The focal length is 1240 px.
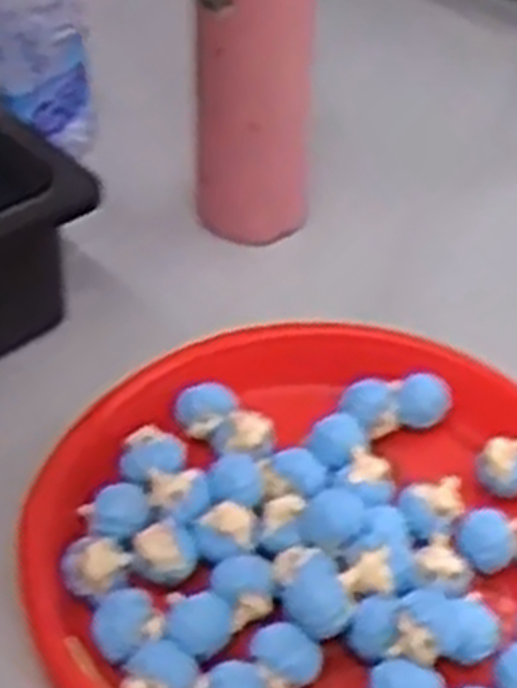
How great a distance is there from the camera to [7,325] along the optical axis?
622mm

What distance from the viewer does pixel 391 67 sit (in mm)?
820

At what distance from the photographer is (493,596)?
1.760 ft

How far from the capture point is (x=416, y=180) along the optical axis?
0.741m

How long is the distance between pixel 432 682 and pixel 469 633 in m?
0.028

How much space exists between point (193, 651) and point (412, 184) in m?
0.341

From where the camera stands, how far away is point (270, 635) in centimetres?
50.2

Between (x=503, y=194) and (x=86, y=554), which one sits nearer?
(x=86, y=554)

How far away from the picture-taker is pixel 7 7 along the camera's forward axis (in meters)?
0.712

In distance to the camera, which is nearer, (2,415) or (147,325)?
(2,415)

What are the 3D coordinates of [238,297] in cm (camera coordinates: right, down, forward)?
(-1.1, -2.6, 69.5)

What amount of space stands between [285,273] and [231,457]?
0.169m

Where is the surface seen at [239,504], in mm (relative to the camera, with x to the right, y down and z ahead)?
(-8, 70, 545)

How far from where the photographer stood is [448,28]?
2.918ft

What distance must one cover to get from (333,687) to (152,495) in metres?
0.116

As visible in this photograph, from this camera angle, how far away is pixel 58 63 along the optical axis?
72.3 centimetres

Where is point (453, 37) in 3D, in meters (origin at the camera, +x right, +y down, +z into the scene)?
(0.140, -0.221, 0.877)

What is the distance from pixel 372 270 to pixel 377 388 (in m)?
0.120

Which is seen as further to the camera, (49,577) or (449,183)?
(449,183)

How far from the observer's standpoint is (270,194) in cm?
70.2

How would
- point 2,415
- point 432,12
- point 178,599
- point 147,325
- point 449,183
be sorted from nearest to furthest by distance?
point 178,599 → point 2,415 → point 147,325 → point 449,183 → point 432,12

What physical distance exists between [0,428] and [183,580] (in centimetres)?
12.5

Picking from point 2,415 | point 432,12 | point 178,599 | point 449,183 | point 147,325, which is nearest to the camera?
point 178,599
